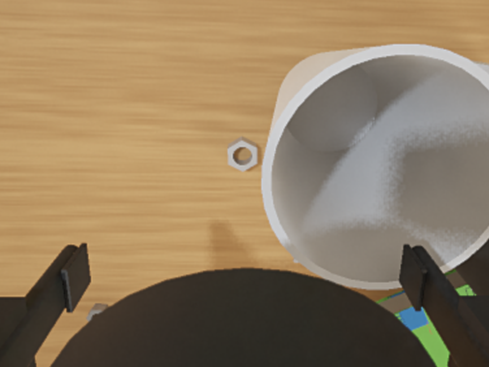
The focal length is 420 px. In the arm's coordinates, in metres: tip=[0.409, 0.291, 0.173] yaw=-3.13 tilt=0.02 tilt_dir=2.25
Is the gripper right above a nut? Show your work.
Nut: at (242, 163)
Where the gripper would land: (246, 156)
Gap right in the image ≈ -0.002 m
Gap up in the image ≈ -0.002 m
Image right, in the arm's axes = (cos(yaw), sin(yaw)) = (cos(-3.13), sin(-3.13)) = (-1.000, -0.012)
Image up, in the arm's axes = (-sin(yaw), cos(yaw)) = (0.012, -1.000)
Move = gap right · image right + gap up · image up = -0.002 · (-1.000, -0.012) + (-0.002) · (0.012, -1.000) = (0.002, 0.002) m
New position = tip + move = (0.409, 0.291) + (0.002, 0.002) = (0.411, 0.293) m
Distance to move = √(0.002² + 0.002²) = 0.003 m
Lined up (within 0.02 m)? 0.003 < 0.02, so yes
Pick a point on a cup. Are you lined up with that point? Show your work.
Cup: at (388, 160)
Where the gripper would land: (246, 156)
Gap right in the image ≈ 0.069 m
Gap up in the image ≈ 0.012 m
Image right, in the arm's axes = (cos(yaw), sin(yaw)) = (cos(-3.13), sin(-3.13)) = (-1.000, -0.012)
Image up, in the arm's axes = (-sin(yaw), cos(yaw)) = (0.012, -1.000)
Move = gap right · image right + gap up · image up = 0.069 · (-1.000, -0.012) + 0.012 · (0.012, -1.000) = (-0.069, -0.013) m
New position = tip + move = (0.409, 0.291) + (-0.069, -0.013) = (0.340, 0.278) m
Distance to move = √((-0.069)² + (-0.013)²) = 0.070 m
Lined up (within 0.02 m)? 0.070 ≥ 0.02, so no
